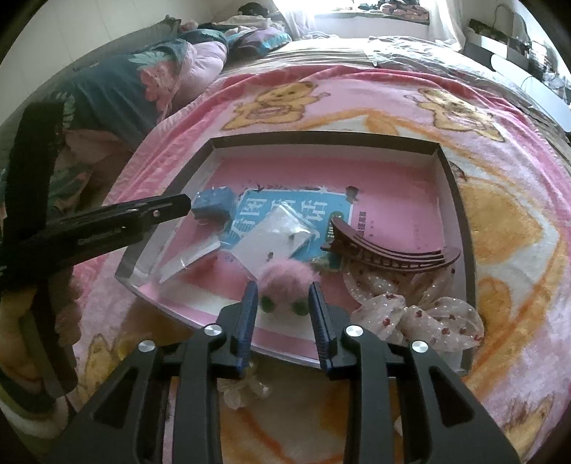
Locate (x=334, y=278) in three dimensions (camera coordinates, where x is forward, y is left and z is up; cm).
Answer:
(16.9, -3.8, -3.6)

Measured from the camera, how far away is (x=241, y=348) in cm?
7.0

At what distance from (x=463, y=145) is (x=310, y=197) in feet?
0.84

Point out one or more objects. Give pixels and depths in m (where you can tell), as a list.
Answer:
- spotted sheer scrunchie [417,311]: 0.107 m
- pink fluffy hair clip [286,285]: 0.142 m
- white packet [272,241]: 0.186 m
- shallow box [320,138]: 0.242 m
- clear packet [192,257]
- small blue box [212,203]: 0.214 m

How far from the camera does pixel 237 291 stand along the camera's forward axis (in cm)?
18.0

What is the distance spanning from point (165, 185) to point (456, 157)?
43.6 cm

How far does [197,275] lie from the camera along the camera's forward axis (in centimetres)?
19.7

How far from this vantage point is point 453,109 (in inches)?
11.44

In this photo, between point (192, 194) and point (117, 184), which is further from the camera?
point (117, 184)

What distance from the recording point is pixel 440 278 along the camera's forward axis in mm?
119

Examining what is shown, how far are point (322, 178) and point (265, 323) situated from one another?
16.0 cm

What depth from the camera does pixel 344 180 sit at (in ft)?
0.75

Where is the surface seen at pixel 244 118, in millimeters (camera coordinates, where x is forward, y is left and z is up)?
(385, 80, 221)

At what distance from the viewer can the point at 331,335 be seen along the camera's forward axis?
0.07m

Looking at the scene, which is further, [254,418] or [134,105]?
[134,105]

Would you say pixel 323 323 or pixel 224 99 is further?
pixel 224 99

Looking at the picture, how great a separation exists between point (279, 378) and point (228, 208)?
16.2 centimetres

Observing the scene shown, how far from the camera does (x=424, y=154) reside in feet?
0.67
